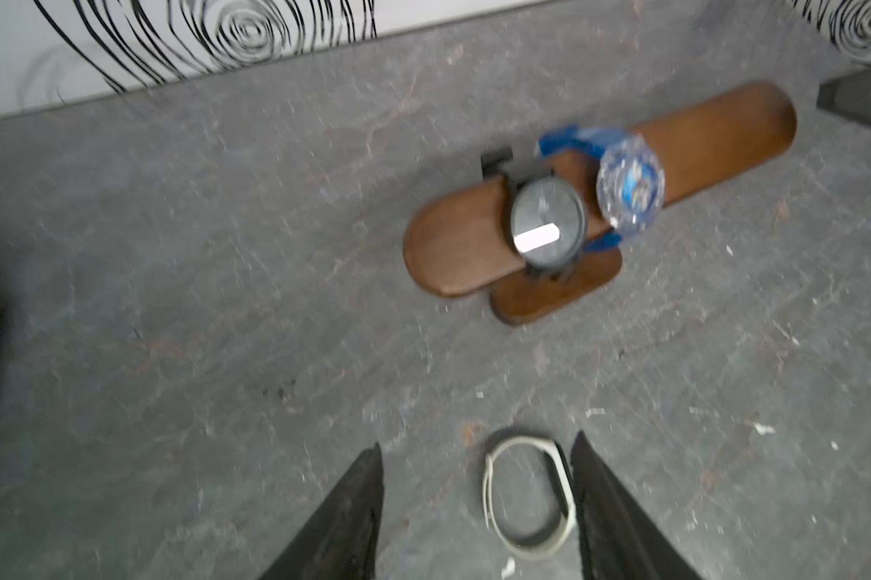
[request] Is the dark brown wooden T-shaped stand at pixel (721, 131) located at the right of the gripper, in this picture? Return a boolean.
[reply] True
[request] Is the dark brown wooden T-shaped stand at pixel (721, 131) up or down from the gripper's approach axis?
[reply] Up.
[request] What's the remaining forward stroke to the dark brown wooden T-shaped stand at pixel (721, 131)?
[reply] 0.154 m.
